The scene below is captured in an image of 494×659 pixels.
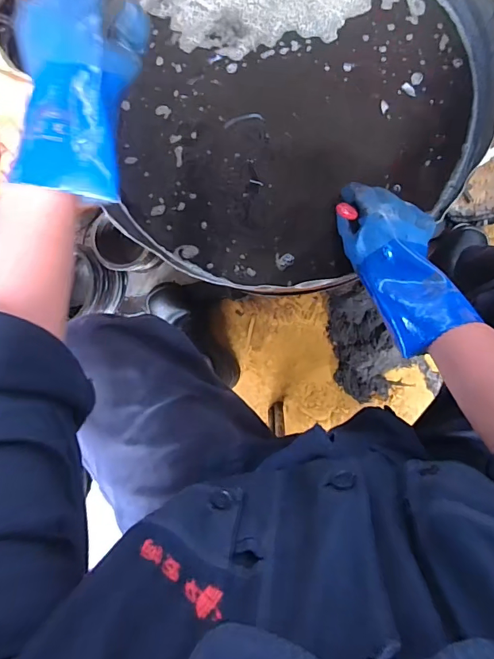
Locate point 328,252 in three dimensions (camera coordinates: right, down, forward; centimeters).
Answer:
(11.5, -11.3, 57.8)

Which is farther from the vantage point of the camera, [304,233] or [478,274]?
[478,274]

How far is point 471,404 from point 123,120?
22.58 inches

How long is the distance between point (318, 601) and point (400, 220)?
0.355 metres

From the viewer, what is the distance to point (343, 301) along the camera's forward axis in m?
0.821

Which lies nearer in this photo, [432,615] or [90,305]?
[432,615]

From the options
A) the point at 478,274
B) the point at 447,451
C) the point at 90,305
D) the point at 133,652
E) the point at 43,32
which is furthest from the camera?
the point at 90,305

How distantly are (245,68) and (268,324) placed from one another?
48.8cm

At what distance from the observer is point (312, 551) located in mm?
300

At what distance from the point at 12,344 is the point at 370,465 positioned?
0.277 m

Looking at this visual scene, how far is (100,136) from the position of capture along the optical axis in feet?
1.082

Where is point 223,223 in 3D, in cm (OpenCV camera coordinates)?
(-3.4, -15.6, 58.7)

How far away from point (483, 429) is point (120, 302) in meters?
0.696

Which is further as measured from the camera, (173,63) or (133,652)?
(173,63)

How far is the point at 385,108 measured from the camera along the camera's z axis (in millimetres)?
544

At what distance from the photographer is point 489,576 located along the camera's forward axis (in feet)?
0.765

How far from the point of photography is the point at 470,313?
16.35 inches

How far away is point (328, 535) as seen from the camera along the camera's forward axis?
1.005 ft

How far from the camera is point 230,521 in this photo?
0.332 metres

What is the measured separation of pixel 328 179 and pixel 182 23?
318 mm

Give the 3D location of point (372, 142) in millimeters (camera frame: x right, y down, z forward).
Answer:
(178, -268, 554)

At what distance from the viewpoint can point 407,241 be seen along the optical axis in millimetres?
454

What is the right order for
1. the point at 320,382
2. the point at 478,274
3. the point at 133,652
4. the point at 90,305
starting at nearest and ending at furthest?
the point at 133,652 < the point at 478,274 < the point at 90,305 < the point at 320,382
